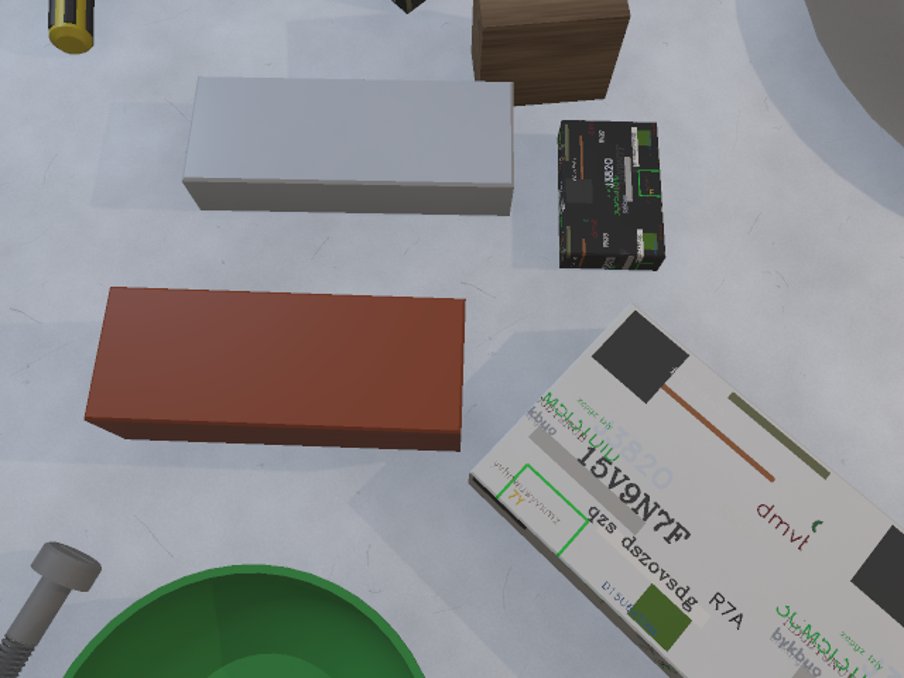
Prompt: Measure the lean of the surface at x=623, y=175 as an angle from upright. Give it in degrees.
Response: 90 degrees

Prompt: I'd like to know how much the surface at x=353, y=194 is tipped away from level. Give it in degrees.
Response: 90 degrees

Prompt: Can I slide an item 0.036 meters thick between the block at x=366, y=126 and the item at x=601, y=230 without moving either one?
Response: Nope

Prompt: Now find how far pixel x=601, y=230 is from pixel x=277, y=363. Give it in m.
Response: 0.147 meters

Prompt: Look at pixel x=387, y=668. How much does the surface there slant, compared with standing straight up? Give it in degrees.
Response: 42 degrees

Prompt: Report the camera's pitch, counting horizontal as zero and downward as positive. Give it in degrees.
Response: 71 degrees

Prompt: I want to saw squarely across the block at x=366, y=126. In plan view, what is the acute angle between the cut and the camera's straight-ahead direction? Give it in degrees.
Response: 1 degree

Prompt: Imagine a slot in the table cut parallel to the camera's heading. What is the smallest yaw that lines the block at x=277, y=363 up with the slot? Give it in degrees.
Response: 88 degrees

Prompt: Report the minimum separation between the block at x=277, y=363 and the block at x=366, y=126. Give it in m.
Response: 0.053 meters

